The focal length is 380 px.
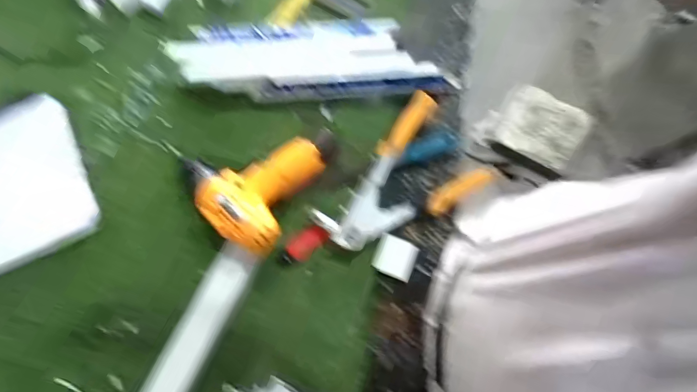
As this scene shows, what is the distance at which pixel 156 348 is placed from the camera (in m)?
0.50

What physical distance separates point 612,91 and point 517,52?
38.8cm

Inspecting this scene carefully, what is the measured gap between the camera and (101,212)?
0.56m

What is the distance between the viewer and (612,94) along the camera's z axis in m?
1.38

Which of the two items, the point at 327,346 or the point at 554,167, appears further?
the point at 554,167

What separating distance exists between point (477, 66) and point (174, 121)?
3.898 feet

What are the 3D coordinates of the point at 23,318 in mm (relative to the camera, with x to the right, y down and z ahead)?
(-448, 169, 517)

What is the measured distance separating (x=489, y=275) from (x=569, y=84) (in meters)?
1.37

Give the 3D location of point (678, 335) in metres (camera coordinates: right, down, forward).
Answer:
(0.161, 0.068, 0.183)

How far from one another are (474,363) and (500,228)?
22.4 centimetres

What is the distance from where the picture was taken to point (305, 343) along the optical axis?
0.50 metres

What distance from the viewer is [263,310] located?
19.74 inches

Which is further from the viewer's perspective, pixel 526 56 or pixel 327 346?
pixel 526 56

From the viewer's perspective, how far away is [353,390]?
0.48 metres

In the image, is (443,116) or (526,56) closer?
(443,116)

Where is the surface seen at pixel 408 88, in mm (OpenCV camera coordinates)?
(90, -162, 564)

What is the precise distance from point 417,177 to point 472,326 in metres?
0.27

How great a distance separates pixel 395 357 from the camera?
493 mm

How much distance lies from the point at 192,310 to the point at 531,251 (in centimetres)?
43.1

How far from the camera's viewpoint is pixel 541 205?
44.2cm

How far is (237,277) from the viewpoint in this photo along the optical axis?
1.674 feet
